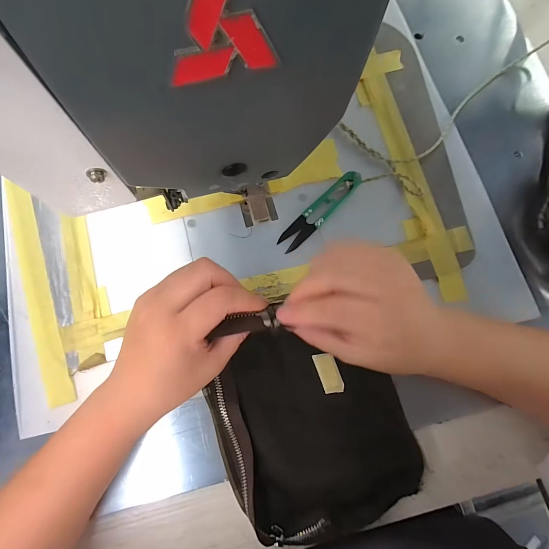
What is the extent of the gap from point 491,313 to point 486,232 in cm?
8.0

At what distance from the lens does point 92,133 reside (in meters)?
0.111

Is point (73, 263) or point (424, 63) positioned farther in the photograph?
point (424, 63)

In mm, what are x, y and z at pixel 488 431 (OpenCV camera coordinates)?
(192, 143, 292)

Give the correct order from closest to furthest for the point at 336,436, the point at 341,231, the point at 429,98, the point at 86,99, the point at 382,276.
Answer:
the point at 86,99 < the point at 382,276 < the point at 336,436 < the point at 341,231 < the point at 429,98

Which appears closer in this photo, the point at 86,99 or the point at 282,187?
the point at 86,99

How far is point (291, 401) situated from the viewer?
10.45 inches

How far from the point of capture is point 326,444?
0.852 feet

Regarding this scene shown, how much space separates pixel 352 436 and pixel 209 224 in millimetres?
234

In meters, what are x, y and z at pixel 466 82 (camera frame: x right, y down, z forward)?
(0.212, -0.216, 0.357)

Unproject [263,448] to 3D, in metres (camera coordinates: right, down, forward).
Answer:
(-0.011, 0.148, 0.252)

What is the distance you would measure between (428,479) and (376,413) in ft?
0.254

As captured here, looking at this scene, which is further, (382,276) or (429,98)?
(429,98)

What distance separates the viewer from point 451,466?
283mm

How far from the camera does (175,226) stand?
0.294 metres

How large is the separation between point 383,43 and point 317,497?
470 millimetres

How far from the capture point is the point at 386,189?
31.1 centimetres

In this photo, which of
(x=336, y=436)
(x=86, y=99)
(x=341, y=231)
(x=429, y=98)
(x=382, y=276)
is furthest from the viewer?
(x=429, y=98)

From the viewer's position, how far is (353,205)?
30.7 cm

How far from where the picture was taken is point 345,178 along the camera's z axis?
0.307 m

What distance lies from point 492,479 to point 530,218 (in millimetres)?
264

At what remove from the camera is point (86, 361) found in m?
0.255

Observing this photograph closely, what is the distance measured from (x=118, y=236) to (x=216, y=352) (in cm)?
17.1
